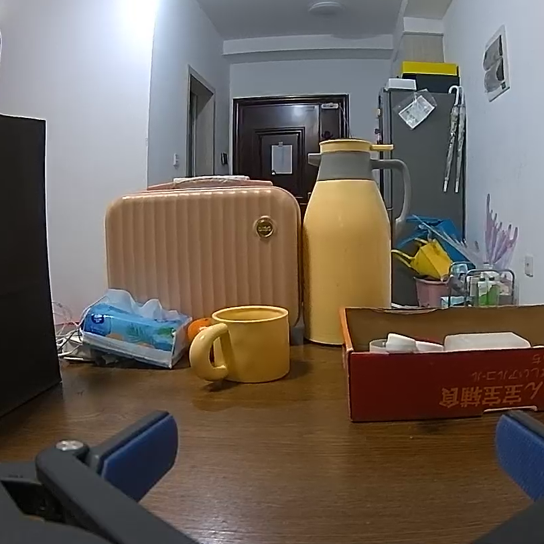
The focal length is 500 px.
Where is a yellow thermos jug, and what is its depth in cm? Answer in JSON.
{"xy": [348, 246], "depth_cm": 73.3}
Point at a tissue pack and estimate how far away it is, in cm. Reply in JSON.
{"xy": [137, 327], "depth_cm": 61.6}
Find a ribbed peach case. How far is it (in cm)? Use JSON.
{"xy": [204, 246], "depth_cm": 72.2}
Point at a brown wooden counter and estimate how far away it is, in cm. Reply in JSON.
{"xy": [314, 449], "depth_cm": 41.8}
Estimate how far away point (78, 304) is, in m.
2.875
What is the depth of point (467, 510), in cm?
31.3
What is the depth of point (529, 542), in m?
0.063
